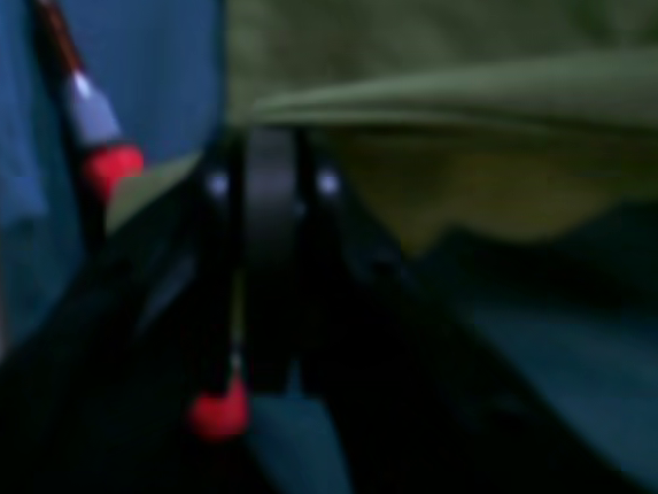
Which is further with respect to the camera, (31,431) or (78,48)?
(78,48)

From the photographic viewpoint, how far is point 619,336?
18.1cm

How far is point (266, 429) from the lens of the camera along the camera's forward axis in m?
0.165

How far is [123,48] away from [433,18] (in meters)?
0.085

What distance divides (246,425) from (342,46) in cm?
10.2

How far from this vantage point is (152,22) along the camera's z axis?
6.71 inches

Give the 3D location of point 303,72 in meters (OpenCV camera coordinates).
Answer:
(-0.007, -0.046, 0.165)

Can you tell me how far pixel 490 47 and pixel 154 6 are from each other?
0.303ft

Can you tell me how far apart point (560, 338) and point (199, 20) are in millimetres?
134

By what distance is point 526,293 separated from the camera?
177 mm

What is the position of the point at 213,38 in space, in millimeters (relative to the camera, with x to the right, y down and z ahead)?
(-33, -59, 173)

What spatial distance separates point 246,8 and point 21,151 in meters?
0.071

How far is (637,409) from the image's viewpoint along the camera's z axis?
181 mm

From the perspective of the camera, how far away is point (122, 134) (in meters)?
0.163

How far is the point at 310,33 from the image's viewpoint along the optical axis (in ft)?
0.538

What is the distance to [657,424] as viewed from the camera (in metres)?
0.182

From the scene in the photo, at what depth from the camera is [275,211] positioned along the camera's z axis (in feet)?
0.316

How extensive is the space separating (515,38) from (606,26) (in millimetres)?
25

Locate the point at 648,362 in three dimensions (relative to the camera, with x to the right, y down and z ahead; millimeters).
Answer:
(87, 32, 182)

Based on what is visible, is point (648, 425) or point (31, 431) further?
point (648, 425)
